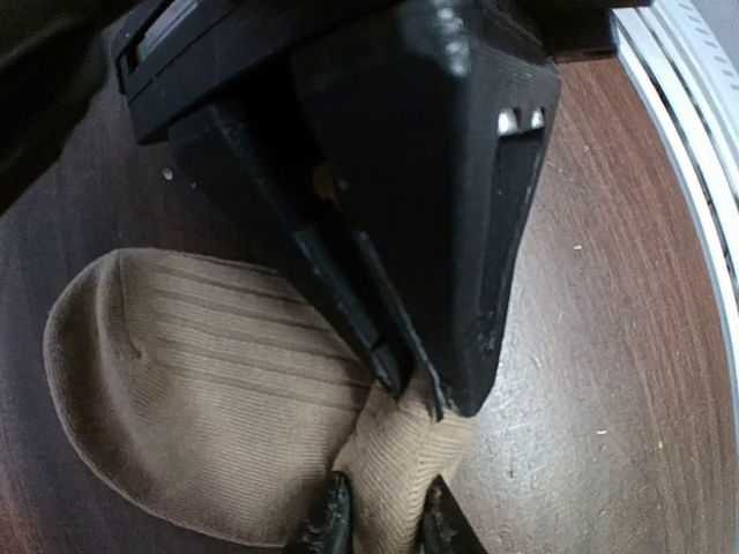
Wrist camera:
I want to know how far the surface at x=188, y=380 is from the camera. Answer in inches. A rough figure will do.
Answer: roughly 4 inches
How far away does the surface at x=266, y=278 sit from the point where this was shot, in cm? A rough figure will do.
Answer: roughly 11 centimeters
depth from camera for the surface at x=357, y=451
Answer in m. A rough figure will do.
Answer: roughly 0.09 meters
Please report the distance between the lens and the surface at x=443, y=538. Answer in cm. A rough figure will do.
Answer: roughly 6 centimeters
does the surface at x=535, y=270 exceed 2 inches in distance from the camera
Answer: yes
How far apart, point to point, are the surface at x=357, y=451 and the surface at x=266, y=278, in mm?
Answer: roughly 53 millimeters
